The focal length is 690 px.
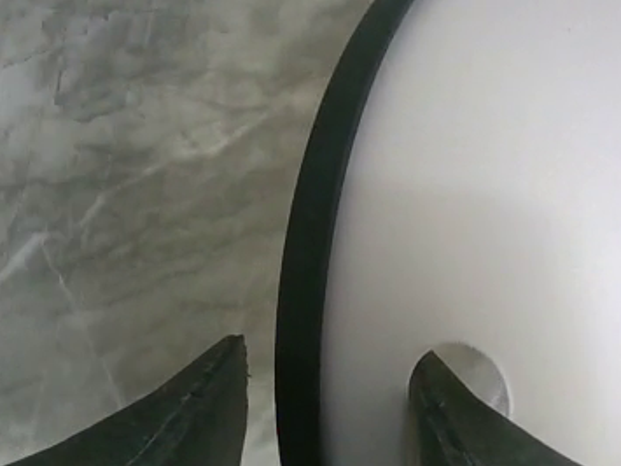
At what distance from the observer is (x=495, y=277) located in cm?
11.6

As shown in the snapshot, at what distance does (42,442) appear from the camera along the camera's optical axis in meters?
0.158

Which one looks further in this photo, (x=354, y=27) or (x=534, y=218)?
(x=354, y=27)

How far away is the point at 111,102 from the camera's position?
0.148 metres

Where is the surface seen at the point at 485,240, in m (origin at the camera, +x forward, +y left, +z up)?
(0.118, -0.030, -0.001)

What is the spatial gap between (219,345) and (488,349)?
53mm

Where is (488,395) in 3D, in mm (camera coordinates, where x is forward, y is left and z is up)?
(115, -31, -28)

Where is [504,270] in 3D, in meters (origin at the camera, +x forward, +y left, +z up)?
(0.116, -0.033, -0.006)

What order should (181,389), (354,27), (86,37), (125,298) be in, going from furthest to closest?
(354,27) > (125,298) > (86,37) > (181,389)

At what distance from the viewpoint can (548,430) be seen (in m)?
0.112

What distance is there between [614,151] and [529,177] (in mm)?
15

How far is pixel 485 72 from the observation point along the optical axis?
129 millimetres

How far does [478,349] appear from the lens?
115 mm

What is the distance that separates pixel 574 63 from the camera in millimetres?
125

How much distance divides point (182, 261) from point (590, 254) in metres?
0.096

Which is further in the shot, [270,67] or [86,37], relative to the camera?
[270,67]

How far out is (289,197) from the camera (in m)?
0.184

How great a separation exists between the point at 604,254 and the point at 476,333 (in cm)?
2.5

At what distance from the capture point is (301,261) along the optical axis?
0.399ft

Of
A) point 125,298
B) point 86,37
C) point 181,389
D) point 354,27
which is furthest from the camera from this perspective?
point 354,27

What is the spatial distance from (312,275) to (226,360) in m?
0.023

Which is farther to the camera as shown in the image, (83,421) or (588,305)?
(83,421)

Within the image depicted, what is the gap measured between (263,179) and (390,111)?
5.5 centimetres
